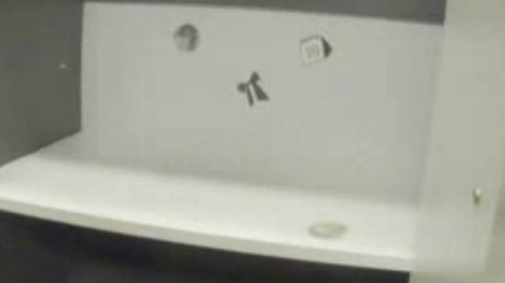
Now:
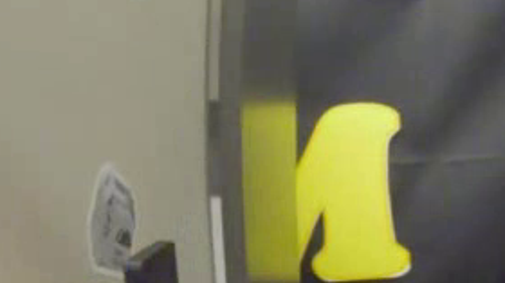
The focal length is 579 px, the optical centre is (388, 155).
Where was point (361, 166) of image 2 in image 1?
hidden
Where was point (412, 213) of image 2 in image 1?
out of view
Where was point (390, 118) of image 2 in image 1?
out of view
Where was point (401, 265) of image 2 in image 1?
out of view
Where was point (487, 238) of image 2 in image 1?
out of view
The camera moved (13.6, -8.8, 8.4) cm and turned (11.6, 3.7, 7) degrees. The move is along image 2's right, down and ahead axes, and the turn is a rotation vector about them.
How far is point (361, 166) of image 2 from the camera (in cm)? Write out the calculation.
In image 1: hidden, so can't triangulate
Estimated depth ≈ 88.3 cm
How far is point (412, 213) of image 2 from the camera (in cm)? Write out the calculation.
In image 1: out of view, so can't triangulate
Estimated depth ≈ 89.0 cm
